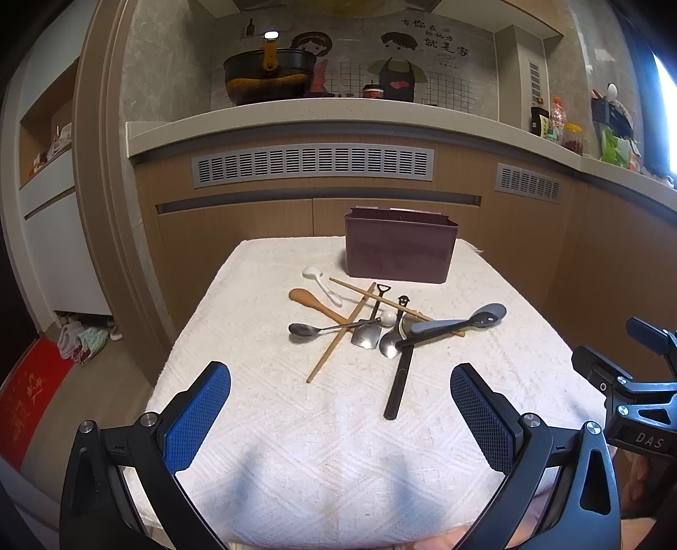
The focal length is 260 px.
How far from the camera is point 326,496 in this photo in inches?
5.90

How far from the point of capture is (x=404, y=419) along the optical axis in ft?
0.701

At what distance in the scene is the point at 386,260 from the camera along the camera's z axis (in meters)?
0.424

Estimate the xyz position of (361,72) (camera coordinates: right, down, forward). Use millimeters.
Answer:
(95, -929, 843)

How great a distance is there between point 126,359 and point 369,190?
4.004 ft

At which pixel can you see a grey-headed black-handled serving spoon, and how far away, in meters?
(457, 323), 0.315 meters

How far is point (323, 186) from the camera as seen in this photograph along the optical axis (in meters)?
0.578

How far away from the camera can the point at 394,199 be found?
1.973 feet

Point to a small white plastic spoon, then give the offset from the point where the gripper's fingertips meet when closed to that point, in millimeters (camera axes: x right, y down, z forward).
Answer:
(320, 283), offset (-30, -39, 292)

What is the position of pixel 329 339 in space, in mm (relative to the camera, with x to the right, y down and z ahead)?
(-12, 65, 313)

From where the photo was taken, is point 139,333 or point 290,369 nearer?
point 290,369

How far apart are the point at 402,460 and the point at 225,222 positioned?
0.631 m

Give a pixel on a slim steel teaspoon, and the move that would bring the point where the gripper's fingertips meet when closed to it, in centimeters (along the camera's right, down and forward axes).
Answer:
(326, 328), offset (-1.7, 1.9, 20.2)

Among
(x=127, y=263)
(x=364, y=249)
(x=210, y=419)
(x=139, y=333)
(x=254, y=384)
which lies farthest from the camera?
(x=139, y=333)

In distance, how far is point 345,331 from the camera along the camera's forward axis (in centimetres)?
32.3

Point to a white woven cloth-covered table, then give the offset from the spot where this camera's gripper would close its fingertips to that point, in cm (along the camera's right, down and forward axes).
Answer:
(262, 444), offset (-6.6, 10.3, 5.8)

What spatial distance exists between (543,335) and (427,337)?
7.98 inches

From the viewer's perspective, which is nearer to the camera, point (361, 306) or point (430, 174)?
point (361, 306)

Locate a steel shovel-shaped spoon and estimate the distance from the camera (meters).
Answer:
(367,332), 0.321 meters

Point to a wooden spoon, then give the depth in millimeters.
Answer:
(315, 303), 371 millimeters

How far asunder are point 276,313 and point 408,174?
17.69 inches

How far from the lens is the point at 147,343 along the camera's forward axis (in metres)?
0.641

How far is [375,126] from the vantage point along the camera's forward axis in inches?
20.06
